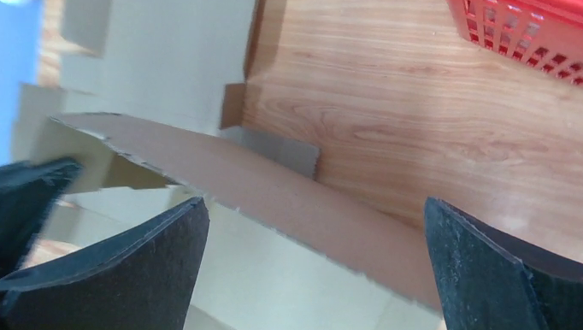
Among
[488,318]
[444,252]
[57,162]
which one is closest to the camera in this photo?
[488,318]

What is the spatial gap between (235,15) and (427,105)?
276 millimetres

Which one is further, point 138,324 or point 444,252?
point 444,252

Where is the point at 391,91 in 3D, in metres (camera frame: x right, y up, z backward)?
(0.117, 0.085, -0.419)

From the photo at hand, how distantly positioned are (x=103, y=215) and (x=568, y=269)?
0.631m

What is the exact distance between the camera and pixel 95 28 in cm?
58.1

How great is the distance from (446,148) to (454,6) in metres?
0.165

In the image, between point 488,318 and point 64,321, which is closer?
point 64,321

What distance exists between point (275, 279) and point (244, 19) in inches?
13.52

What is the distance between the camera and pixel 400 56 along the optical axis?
0.414 meters

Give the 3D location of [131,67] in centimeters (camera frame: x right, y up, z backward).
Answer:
(-23.7, 14.6, -55.9)

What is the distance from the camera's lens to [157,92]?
542 millimetres

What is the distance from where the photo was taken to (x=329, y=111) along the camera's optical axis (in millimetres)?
448

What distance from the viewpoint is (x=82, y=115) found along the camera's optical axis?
244mm

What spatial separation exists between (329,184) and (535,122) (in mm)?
235

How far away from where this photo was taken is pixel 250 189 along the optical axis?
9.27 inches

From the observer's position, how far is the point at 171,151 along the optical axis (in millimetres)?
242

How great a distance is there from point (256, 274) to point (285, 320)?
7.0cm

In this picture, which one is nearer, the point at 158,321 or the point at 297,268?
the point at 158,321

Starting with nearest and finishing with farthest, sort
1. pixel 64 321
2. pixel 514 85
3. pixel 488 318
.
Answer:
pixel 64 321 < pixel 488 318 < pixel 514 85

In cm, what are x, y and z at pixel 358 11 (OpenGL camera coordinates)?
(8.0, 18.2, -42.9)

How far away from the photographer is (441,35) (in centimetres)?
39.6

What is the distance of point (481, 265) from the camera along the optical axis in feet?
0.305
